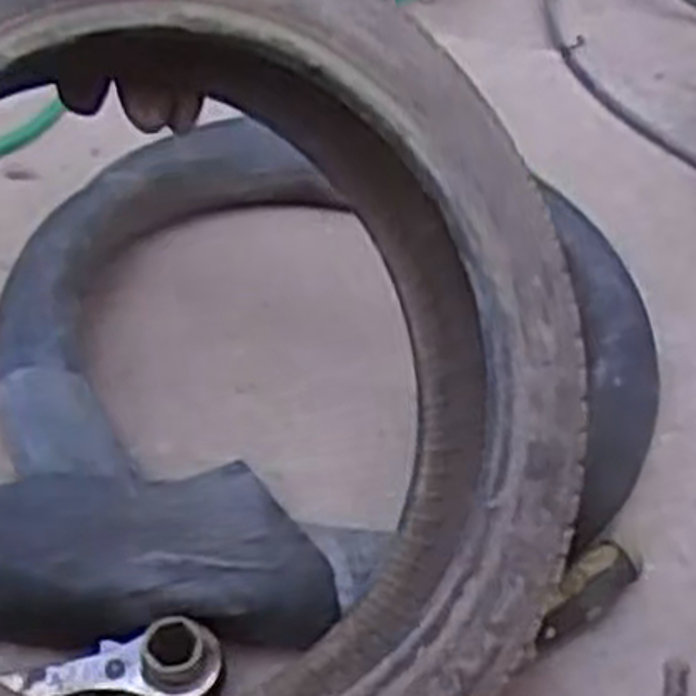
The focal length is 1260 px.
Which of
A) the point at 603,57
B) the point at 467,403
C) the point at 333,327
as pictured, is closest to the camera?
the point at 467,403

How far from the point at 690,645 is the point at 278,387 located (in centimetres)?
24.1

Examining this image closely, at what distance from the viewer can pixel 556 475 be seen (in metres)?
0.504

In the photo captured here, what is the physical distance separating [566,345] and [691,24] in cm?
49.7

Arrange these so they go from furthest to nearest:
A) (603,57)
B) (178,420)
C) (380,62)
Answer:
(603,57) > (178,420) > (380,62)

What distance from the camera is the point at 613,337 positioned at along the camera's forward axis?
2.084ft

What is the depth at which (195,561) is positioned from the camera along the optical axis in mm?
542

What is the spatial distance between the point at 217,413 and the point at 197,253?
12.0 centimetres

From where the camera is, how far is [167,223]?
718 millimetres

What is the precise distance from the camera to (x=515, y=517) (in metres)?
0.491

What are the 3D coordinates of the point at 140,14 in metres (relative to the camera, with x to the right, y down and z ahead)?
(-0.073, -0.117, 0.447)

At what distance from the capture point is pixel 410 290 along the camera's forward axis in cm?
55.1

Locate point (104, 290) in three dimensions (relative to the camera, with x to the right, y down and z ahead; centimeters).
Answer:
(-13.3, -3.1, 67.8)

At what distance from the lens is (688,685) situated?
57.0 centimetres

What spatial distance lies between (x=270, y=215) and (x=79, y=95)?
0.865ft

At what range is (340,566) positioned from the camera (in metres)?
0.555

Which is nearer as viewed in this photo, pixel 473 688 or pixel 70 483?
pixel 473 688

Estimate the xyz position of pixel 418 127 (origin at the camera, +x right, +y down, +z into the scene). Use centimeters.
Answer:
(2.7, -8.4, 49.5)

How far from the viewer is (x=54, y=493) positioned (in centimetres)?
56.7

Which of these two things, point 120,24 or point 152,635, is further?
point 152,635

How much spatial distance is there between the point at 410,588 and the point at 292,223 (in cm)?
28.6

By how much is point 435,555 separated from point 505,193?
15.4 cm

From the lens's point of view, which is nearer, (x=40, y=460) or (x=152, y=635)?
(x=152, y=635)
